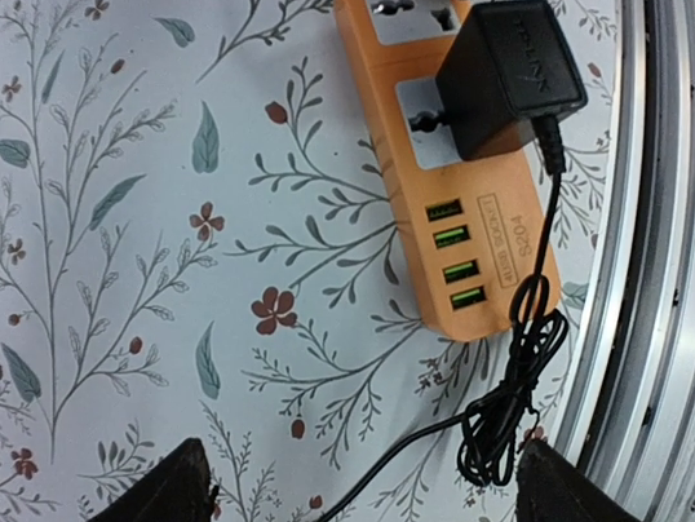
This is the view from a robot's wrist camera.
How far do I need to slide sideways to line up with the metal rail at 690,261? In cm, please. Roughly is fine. right 17
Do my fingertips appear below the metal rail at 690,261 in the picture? Yes.
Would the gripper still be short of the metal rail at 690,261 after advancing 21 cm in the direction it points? No.
